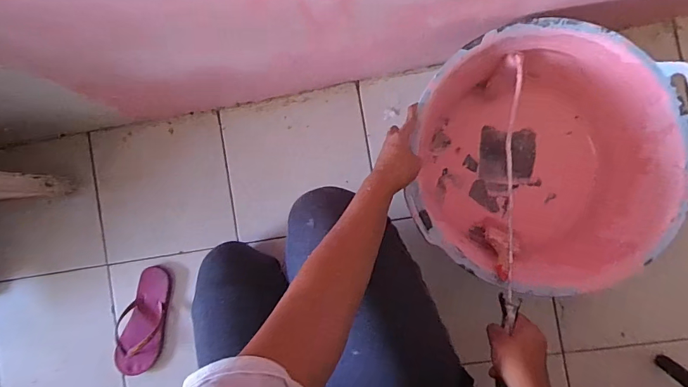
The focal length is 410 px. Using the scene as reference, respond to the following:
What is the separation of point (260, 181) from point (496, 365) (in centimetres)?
55.9

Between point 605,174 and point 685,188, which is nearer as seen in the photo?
point 685,188

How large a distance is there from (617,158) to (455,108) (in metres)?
0.291

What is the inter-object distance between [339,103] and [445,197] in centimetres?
29.1

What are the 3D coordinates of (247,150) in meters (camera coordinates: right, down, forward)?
(-0.208, -0.093, 0.875)

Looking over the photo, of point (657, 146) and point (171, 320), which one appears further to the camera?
point (171, 320)

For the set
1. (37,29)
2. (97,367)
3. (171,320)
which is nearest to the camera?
(37,29)

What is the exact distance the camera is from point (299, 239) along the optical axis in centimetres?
57.8

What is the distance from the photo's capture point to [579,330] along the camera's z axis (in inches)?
33.08

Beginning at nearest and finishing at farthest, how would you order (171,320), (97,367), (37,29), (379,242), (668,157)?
(379,242), (37,29), (668,157), (171,320), (97,367)

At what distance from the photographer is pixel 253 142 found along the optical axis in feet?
2.868

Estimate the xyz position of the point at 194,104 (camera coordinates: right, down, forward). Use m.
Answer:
(-0.359, -0.212, 0.967)

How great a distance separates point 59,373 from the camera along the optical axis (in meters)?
0.999

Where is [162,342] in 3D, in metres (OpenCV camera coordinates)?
(-0.403, 0.331, 0.896)

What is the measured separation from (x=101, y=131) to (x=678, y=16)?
119.6 cm

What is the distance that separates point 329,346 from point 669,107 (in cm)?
63.2

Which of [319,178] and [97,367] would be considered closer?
[319,178]

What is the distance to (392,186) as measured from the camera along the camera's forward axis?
57.1 cm

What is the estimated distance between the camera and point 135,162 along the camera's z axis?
0.934 meters

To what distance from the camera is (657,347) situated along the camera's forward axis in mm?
825

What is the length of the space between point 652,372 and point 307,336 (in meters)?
0.790

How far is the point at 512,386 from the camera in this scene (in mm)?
523

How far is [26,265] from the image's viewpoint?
94.3 cm
